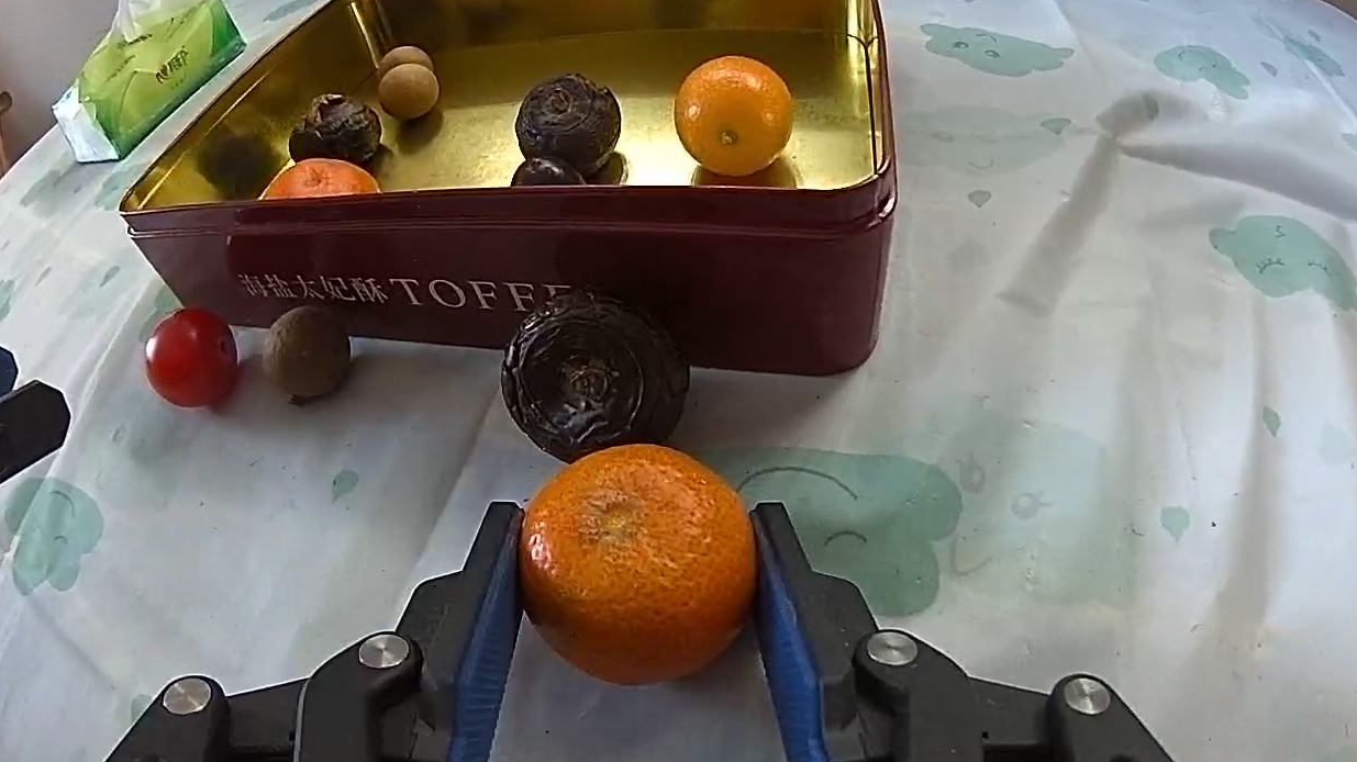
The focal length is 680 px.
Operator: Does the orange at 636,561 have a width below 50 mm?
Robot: yes
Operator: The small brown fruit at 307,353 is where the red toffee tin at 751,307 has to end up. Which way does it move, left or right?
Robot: left
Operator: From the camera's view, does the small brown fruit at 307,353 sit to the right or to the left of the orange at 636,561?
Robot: left
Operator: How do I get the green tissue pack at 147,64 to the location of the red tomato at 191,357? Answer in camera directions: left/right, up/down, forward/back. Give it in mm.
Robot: right by 200, then down by 196, then back by 172
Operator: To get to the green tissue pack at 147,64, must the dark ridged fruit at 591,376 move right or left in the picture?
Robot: left
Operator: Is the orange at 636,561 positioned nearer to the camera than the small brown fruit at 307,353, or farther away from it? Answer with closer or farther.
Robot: closer
